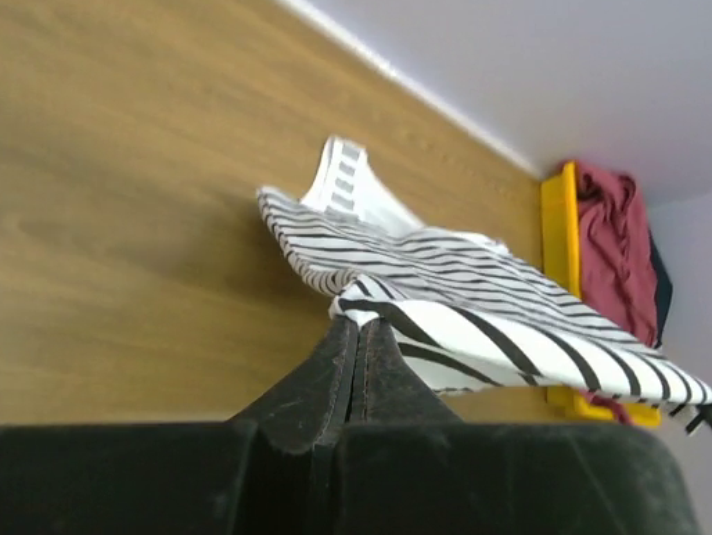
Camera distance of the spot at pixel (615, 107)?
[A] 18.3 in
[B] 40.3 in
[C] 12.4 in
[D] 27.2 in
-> D
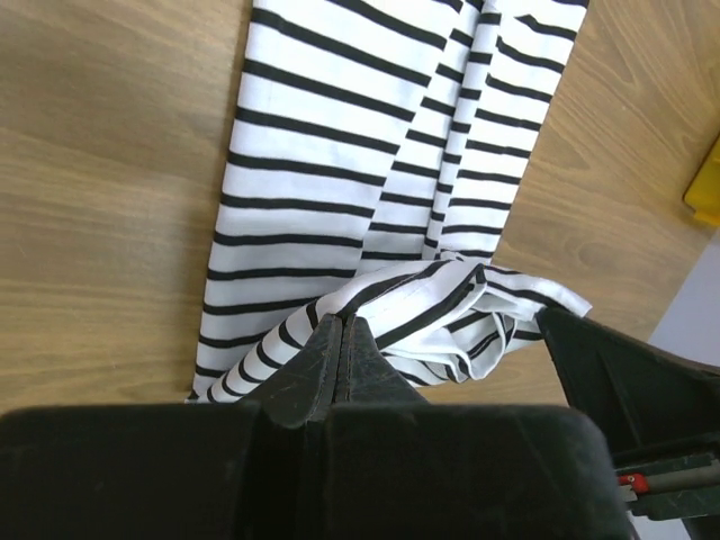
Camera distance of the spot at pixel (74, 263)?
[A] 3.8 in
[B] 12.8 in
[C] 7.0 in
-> C
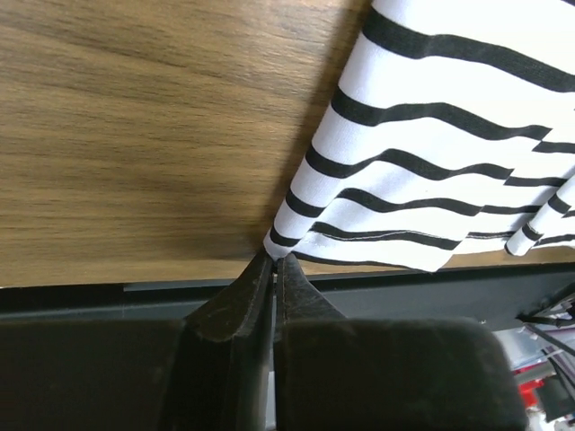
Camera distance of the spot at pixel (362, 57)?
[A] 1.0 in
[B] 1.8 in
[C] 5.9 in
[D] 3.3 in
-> D
